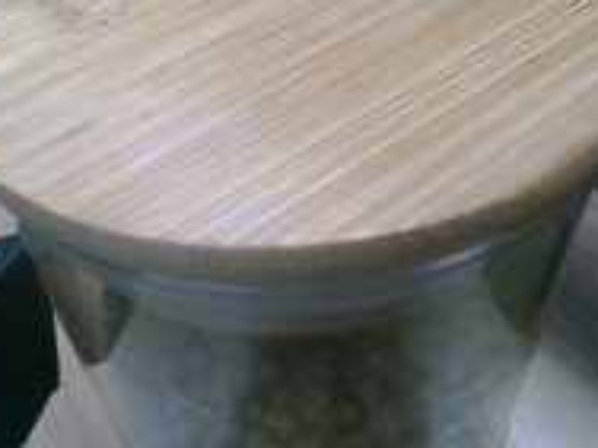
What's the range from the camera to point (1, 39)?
Maybe 0.078 m.

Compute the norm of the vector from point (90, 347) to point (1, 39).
Roughly 0.037 m in a straight line.

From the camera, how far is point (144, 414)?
It's roughly 0.088 m from the lens.

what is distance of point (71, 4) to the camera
It's about 0.082 m away.

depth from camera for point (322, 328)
About 0.066 m from the camera.

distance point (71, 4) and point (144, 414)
The distance is about 0.052 m.

